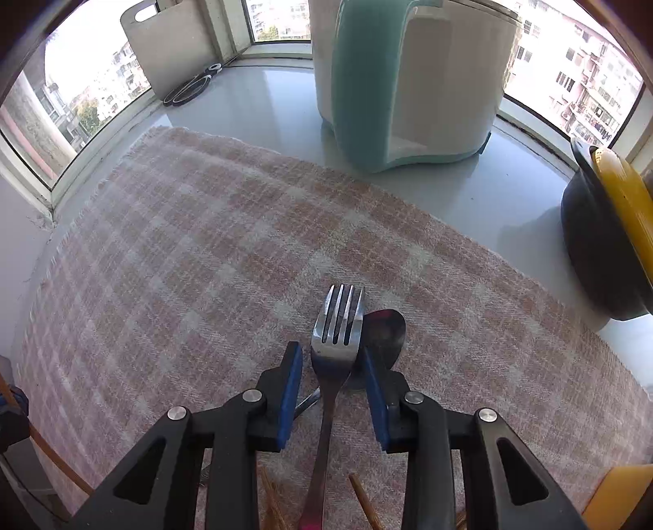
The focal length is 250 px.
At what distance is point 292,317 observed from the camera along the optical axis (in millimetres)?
139

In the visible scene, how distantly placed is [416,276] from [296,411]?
0.102 metres

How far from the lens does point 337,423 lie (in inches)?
4.62

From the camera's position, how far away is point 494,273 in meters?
0.140

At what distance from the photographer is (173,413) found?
0.061m

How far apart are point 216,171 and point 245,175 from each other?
0.031 m

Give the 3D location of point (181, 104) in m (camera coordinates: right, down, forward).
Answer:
(-0.229, -0.280, 0.267)

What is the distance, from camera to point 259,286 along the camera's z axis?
147mm

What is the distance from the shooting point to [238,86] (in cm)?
26.3

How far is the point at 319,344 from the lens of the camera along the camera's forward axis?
11.1 cm

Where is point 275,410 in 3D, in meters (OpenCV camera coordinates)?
(-0.017, 0.040, 0.071)

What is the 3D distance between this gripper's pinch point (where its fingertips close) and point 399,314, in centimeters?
4.2

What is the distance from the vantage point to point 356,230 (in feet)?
0.510

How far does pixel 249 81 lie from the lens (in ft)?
0.872

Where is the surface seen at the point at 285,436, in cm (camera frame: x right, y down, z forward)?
(-1.3, 4.7, 6.6)

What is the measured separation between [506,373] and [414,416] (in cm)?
9.6

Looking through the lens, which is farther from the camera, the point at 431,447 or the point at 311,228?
the point at 311,228

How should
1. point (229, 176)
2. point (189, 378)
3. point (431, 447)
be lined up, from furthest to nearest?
point (229, 176)
point (189, 378)
point (431, 447)

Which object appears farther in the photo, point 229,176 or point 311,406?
point 229,176

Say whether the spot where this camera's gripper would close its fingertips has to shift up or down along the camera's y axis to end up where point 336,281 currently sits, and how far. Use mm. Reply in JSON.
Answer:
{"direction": "up", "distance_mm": 38}

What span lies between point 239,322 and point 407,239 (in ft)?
0.375

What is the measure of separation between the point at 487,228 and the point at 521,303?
0.059 meters

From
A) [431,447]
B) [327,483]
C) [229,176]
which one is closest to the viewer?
[431,447]

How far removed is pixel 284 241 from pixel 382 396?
0.111 metres

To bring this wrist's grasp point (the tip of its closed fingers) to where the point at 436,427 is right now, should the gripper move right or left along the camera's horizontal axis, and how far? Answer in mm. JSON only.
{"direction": "right", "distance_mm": 30}

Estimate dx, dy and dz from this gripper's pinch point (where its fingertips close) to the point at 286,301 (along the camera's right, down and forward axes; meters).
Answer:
(-0.025, -0.027, 0.013)

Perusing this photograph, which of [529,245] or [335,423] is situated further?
[529,245]
